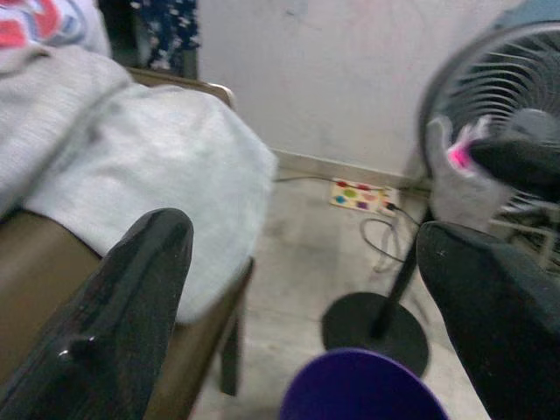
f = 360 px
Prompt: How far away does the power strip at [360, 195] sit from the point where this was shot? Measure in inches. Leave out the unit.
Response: 56.7

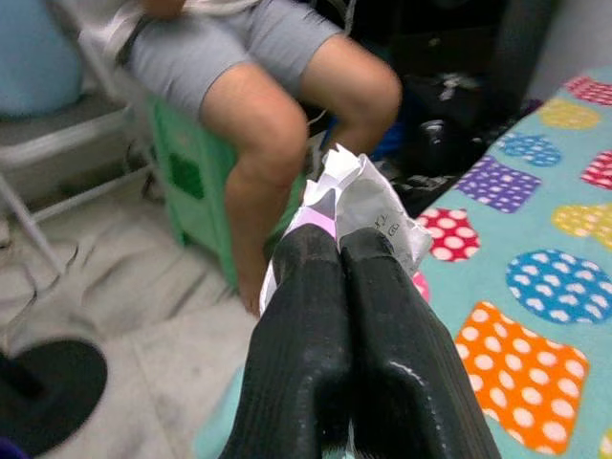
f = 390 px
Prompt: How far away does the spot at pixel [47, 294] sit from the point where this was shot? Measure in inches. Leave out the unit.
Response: 43.9

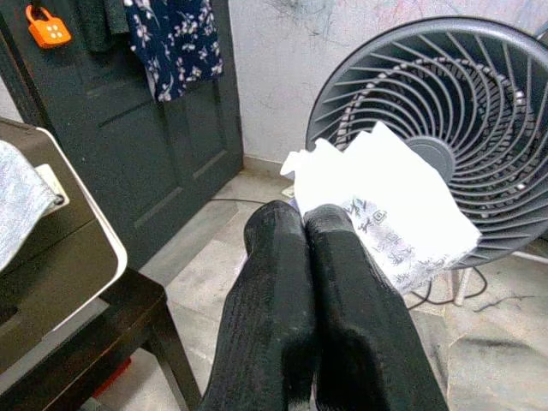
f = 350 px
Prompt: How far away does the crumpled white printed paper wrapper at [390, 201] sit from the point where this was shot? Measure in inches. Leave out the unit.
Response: 4.5

